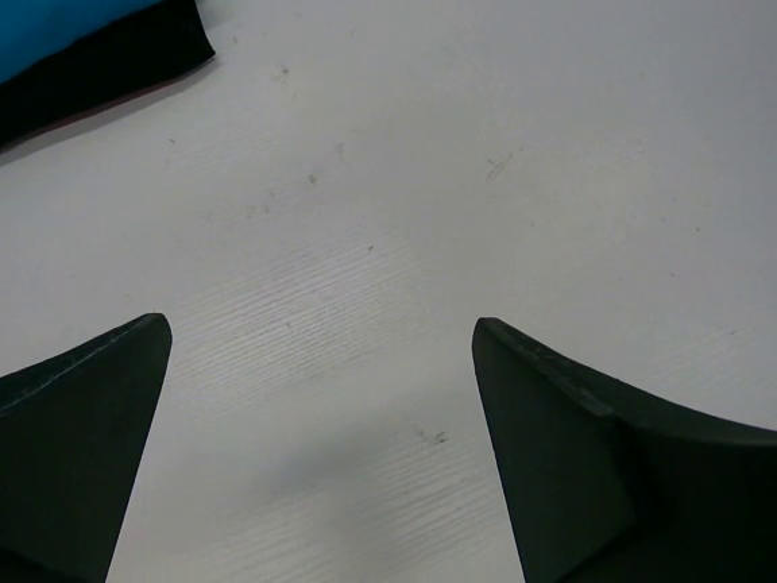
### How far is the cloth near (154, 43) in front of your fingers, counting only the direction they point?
Approximately 24.9 centimetres

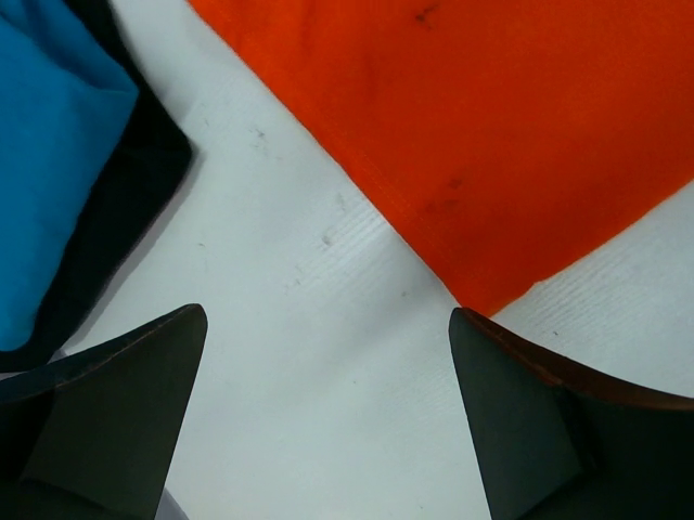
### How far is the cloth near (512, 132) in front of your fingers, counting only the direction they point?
Approximately 12.7 centimetres

